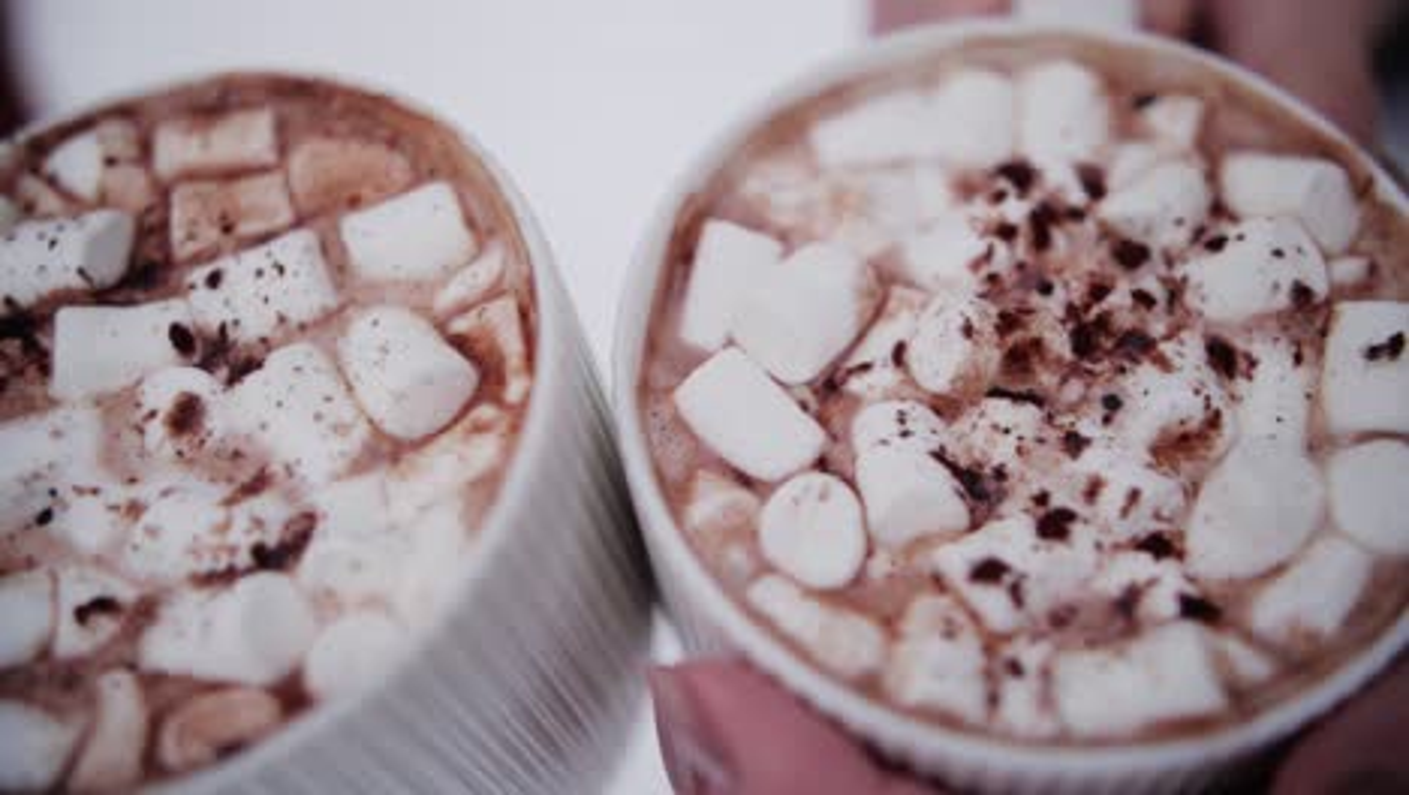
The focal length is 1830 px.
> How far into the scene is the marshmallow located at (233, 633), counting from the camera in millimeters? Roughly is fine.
175 millimetres
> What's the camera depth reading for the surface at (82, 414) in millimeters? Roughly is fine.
194 millimetres
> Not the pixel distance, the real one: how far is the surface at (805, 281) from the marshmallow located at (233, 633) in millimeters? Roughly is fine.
68 millimetres
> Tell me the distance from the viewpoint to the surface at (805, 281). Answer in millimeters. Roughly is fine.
193 millimetres
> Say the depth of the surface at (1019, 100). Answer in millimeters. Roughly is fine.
215 millimetres
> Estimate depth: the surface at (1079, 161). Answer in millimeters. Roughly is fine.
211 millimetres
